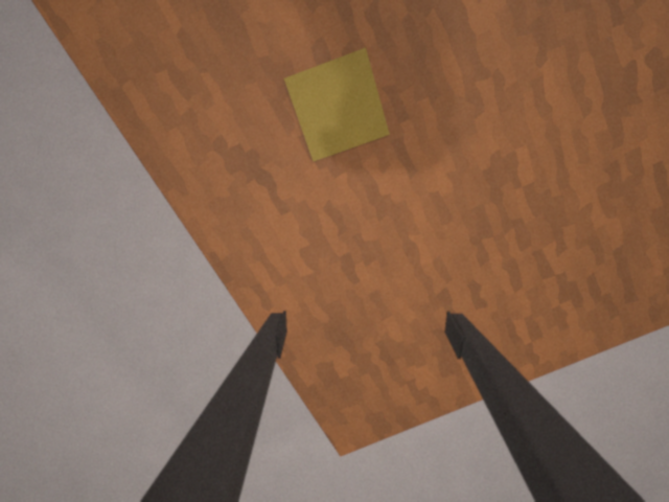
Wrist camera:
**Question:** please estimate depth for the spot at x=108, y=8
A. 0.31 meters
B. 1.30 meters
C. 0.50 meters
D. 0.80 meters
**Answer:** A.

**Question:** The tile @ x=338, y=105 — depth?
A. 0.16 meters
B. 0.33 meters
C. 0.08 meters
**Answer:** B.

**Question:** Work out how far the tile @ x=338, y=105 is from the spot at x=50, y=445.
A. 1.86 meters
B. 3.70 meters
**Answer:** A.

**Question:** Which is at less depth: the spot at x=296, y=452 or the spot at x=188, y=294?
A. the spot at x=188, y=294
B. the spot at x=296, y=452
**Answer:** A.

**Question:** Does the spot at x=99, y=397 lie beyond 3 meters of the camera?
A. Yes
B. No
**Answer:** B.

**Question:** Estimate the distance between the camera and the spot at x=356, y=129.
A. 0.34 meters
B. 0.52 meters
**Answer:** A.

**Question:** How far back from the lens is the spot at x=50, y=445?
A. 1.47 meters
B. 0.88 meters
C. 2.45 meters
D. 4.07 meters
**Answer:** A.

